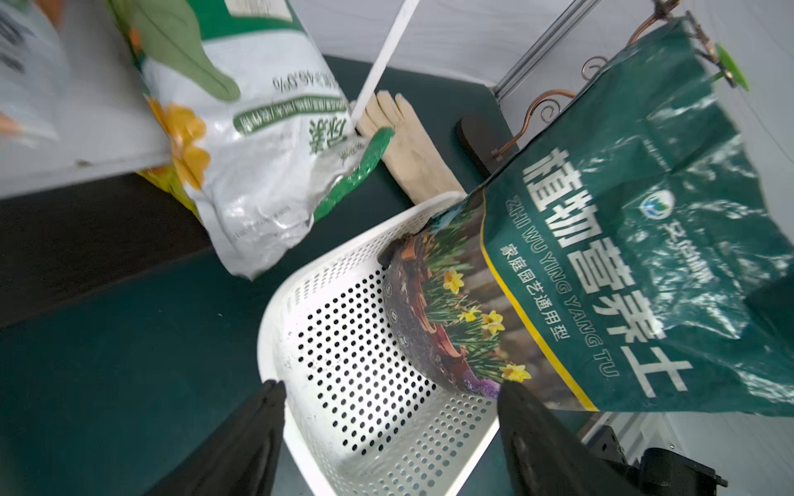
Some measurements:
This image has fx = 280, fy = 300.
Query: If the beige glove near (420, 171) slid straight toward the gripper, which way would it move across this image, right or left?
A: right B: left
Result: B
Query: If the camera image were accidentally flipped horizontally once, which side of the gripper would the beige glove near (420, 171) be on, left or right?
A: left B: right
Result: A
